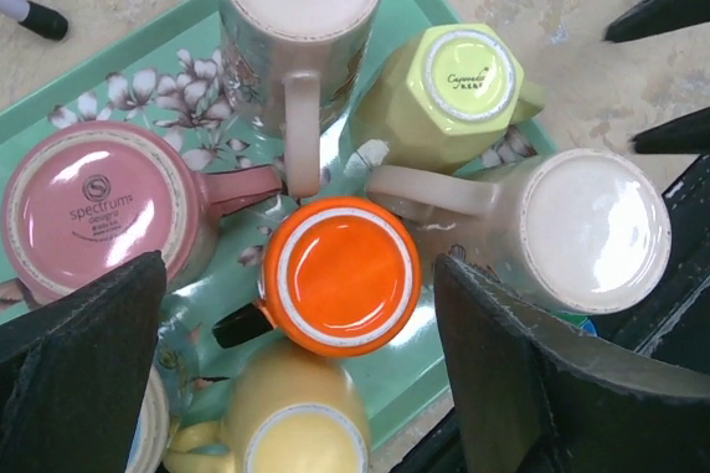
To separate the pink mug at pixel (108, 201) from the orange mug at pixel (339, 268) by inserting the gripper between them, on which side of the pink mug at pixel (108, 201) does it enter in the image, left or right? Right
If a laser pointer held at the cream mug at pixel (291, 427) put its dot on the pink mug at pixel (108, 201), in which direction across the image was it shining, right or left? Left
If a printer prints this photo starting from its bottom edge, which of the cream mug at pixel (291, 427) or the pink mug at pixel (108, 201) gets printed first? The cream mug
